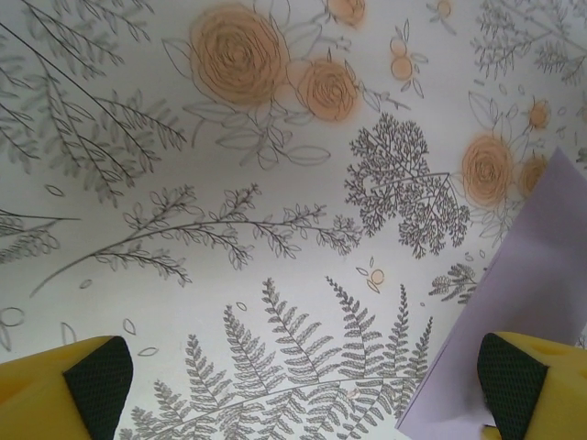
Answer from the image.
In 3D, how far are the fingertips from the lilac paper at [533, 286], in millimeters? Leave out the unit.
195
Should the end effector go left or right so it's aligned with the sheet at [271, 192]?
left
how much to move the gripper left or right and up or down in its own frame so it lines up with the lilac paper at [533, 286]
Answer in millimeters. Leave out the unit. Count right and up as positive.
[146, -62]
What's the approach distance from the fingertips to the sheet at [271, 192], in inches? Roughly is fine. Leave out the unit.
3
